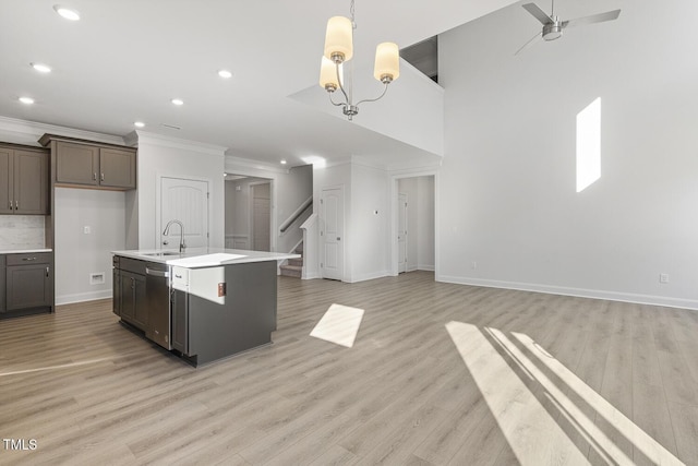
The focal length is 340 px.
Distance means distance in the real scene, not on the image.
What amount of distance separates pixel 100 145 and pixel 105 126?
0.98 ft

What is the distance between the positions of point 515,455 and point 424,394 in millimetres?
728

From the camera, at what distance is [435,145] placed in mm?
7016

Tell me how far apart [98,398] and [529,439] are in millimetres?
2778

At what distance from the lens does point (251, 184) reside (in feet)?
32.5

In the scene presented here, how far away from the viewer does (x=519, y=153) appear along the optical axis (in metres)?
6.43

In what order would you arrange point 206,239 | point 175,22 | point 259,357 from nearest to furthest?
1. point 175,22
2. point 259,357
3. point 206,239

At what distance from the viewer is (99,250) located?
5414mm

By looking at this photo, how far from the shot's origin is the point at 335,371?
2.79m

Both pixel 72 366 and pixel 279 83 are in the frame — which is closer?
pixel 72 366

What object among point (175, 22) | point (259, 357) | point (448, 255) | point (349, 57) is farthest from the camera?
point (448, 255)

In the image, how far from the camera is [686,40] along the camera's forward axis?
503 centimetres

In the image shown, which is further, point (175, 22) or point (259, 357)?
point (259, 357)

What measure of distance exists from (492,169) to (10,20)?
22.3 ft

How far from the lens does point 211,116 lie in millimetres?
4602

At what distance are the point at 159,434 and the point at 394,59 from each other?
2775 mm

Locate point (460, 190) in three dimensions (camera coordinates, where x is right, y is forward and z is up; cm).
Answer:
(234, 714, 89)

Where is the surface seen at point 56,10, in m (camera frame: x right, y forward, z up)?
(-2.01, 2.34, 1.53)

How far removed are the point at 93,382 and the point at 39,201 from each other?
356 cm

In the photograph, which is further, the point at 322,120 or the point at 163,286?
the point at 322,120

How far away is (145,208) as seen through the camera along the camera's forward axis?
5359 millimetres

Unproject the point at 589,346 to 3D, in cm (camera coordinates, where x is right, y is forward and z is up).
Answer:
(239, 339, -113)

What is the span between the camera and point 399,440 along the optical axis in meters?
1.91
